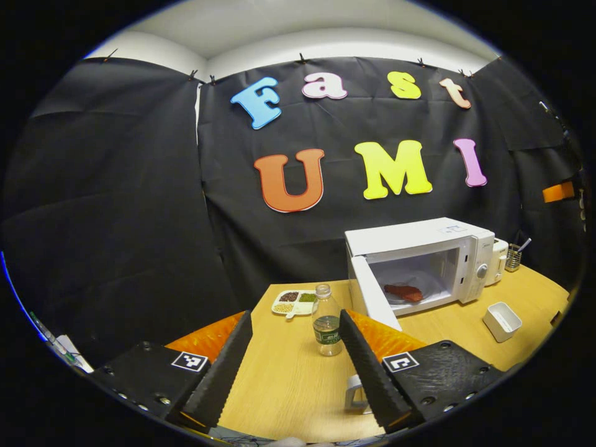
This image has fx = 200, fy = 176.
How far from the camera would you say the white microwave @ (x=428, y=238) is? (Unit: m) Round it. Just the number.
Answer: 0.41
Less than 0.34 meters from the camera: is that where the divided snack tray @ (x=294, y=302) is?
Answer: no
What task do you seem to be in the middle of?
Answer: Possibly heating food in the microwave
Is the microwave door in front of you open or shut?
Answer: It is open.
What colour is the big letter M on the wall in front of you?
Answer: The letter M is yellow.
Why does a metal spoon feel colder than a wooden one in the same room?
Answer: Metal conducts heat away from your hand faster than wood does.
